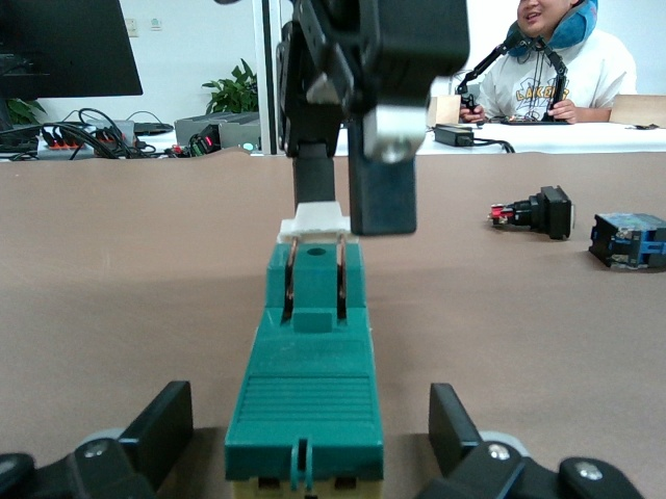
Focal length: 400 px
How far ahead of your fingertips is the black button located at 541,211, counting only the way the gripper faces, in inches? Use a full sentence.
For the fingertips to be even with the black button located at 541,211, the arm must advance 6.9 inches.

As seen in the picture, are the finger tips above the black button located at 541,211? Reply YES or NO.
NO.

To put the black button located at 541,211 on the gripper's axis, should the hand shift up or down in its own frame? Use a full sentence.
To aim directly at the black button located at 541,211, the end effector must shift, in its own frame, up.

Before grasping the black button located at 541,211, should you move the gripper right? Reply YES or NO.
YES

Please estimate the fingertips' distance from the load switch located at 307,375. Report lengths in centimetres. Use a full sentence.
The gap between the jaw tips and the load switch located at 307,375 is about 4.2 centimetres.

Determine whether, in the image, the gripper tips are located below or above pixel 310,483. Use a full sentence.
In the image, the gripper tips are above pixel 310,483.

